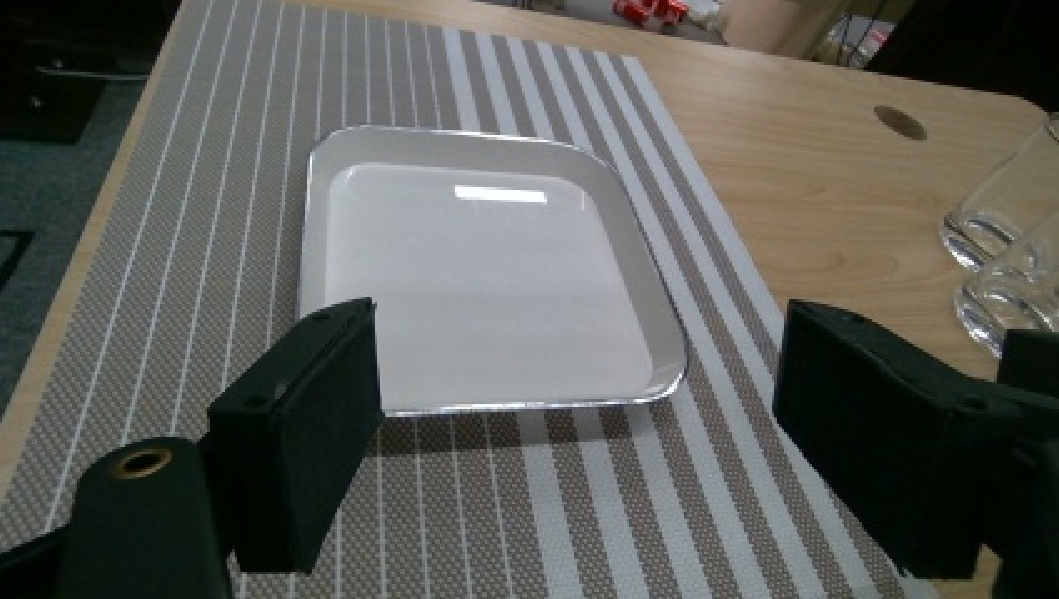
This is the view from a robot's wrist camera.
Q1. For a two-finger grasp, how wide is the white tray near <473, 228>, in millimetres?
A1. around 153 mm

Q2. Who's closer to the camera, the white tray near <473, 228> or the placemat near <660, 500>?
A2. the placemat

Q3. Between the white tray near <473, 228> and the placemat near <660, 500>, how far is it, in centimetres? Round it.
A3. around 14 cm

